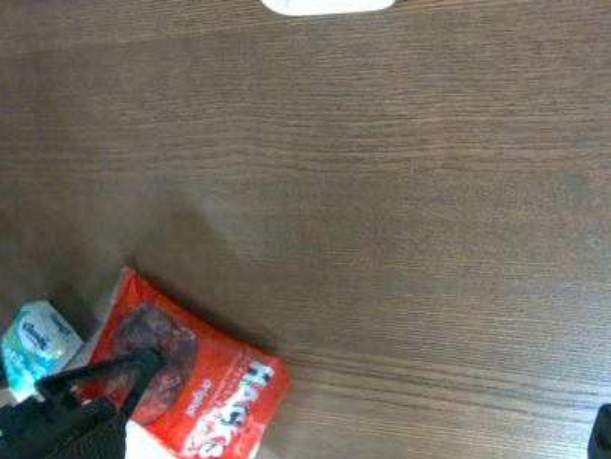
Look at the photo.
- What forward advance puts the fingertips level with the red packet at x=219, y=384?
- 21.9 cm or so.
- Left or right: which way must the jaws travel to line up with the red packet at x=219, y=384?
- Left!
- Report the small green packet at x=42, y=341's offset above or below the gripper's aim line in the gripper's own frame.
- Shift 16.9 cm down.
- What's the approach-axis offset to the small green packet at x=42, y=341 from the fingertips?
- Around 26.5 cm forward.
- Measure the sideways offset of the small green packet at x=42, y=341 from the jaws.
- About 26.4 cm left, I think.
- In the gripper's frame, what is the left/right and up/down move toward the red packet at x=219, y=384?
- Go 10.3 cm left and 17.3 cm down.
